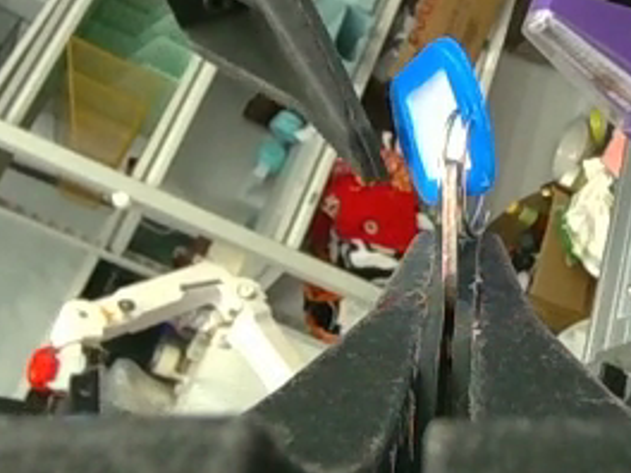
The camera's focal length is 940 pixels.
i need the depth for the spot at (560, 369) Roughly 3.5 in.
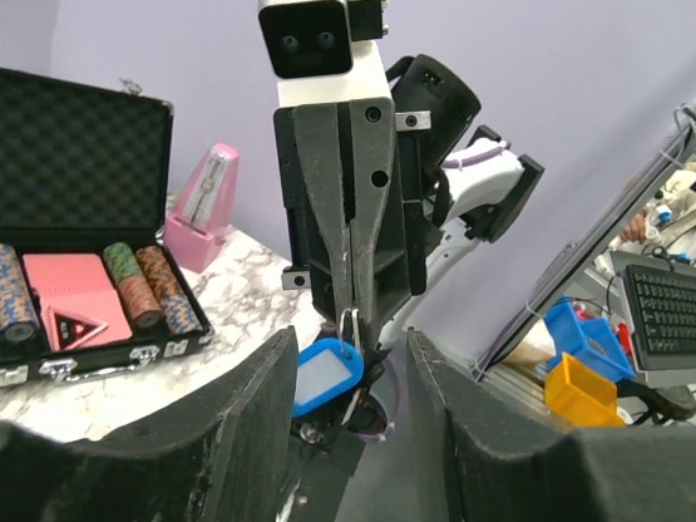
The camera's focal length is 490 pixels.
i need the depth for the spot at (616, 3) Roughly 27.1 in.
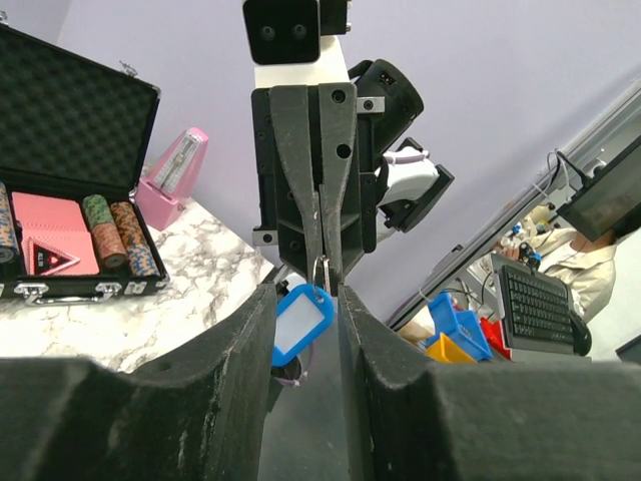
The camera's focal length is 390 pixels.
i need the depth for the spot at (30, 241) Roughly 21.7 in.
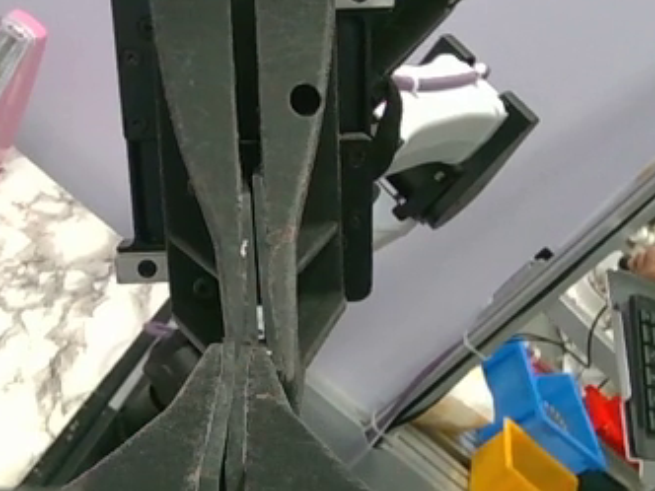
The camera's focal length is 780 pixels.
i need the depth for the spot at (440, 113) Roughly 18.6 in.
